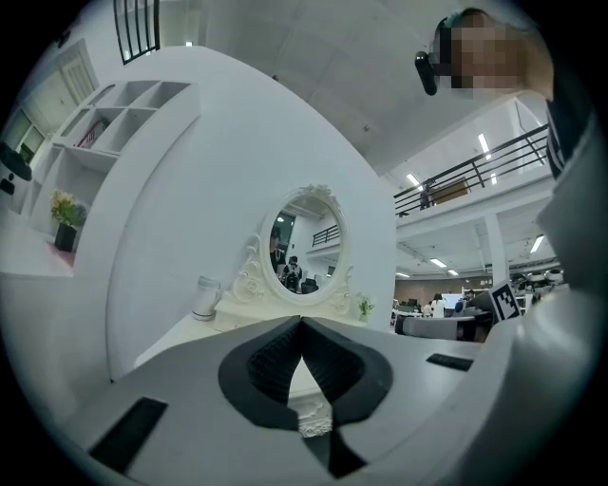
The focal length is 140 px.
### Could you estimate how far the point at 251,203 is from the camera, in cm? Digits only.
74.5

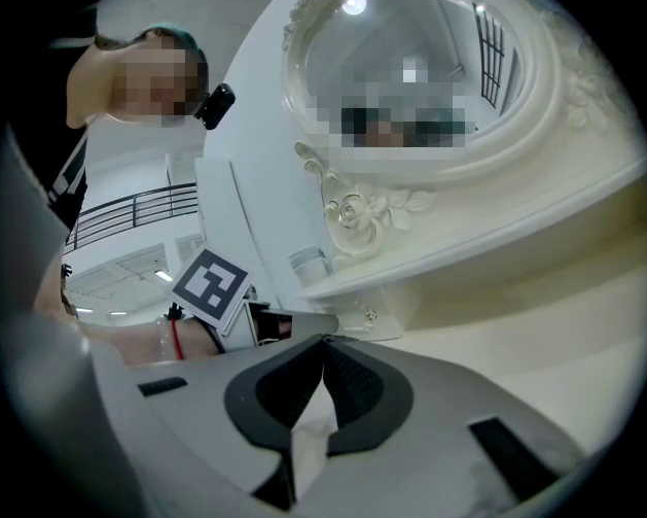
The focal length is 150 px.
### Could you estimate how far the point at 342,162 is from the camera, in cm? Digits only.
26.1

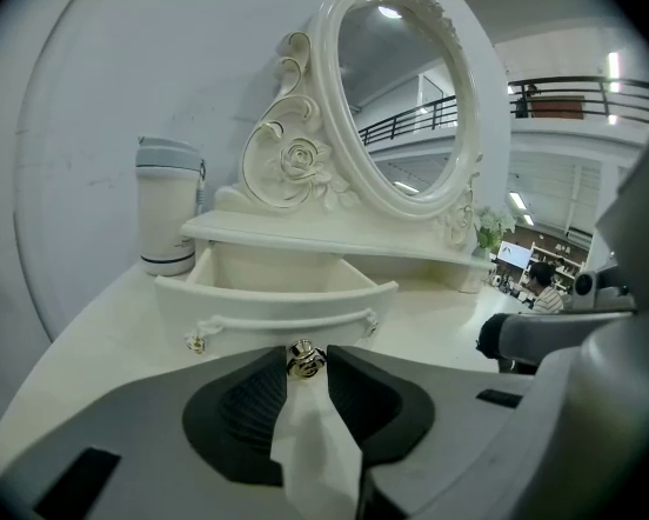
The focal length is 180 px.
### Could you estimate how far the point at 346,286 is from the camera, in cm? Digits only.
17.7

